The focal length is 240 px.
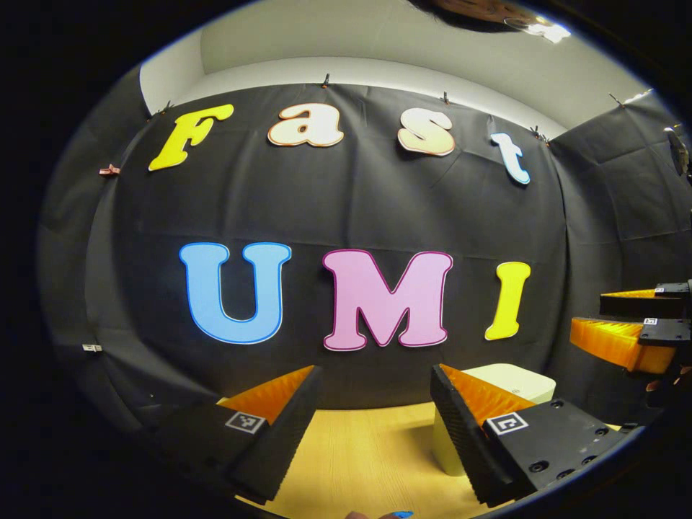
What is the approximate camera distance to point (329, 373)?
0.58 meters

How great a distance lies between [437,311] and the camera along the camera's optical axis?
0.59m

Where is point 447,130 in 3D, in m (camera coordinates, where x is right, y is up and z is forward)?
(0.355, 0.548, 0.670)

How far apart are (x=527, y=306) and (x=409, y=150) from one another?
0.74m

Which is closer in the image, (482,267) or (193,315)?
(193,315)

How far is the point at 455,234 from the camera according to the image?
2.044 ft

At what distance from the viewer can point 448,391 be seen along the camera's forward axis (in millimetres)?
97

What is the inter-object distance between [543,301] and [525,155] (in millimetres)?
710

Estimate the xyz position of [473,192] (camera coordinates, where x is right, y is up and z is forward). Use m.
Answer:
(0.405, 0.255, 0.641)

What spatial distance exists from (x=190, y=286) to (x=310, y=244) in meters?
0.37

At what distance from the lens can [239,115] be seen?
0.61 metres

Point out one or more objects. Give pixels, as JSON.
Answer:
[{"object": "small blue scrap", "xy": [401, 515]}, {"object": "bin", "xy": [515, 378]}]

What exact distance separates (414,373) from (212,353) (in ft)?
1.99

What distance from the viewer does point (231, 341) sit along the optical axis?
0.54 meters

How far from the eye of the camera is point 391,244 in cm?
60.7

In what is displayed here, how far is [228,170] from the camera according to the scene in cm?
58.4
